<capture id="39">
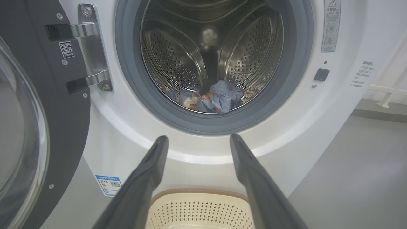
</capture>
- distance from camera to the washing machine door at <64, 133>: 21.0 cm
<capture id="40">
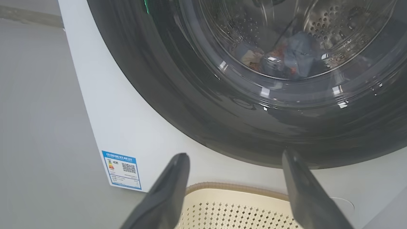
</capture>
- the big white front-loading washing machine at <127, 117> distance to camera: 39.1 cm
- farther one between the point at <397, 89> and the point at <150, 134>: the point at <150, 134>
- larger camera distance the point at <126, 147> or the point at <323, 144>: the point at <126, 147>
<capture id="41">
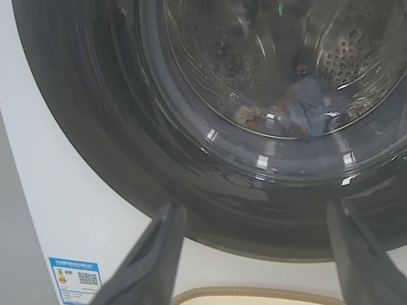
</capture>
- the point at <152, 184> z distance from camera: 36.6 cm
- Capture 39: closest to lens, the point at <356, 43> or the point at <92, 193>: the point at <356, 43>
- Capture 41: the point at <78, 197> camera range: 43.2 cm
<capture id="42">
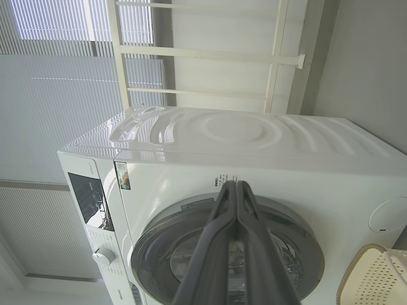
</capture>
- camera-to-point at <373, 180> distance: 37.2 cm
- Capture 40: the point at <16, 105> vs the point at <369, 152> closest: the point at <369, 152>
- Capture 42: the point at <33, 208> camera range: 171.9 cm
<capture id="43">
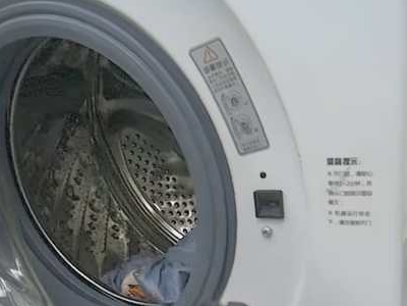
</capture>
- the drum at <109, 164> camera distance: 75.3 cm
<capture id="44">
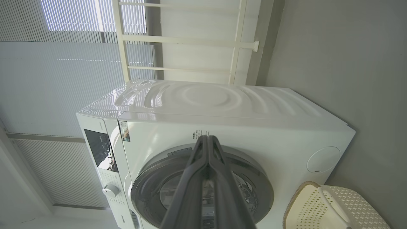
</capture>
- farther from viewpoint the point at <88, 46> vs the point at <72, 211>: the point at <72, 211>
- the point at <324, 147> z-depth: 43.0 cm
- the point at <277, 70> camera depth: 88.2 cm
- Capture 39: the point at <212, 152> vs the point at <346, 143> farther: the point at <346, 143>
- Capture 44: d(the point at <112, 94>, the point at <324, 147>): 66.6 cm
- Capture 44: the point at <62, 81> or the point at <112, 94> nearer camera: the point at <112, 94>
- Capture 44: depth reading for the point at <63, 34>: 107.5 cm
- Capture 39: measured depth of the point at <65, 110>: 20.4 cm
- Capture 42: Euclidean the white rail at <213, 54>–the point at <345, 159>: 80.7 cm
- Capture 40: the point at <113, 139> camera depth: 43.3 cm
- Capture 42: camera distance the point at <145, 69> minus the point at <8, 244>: -80.0 cm
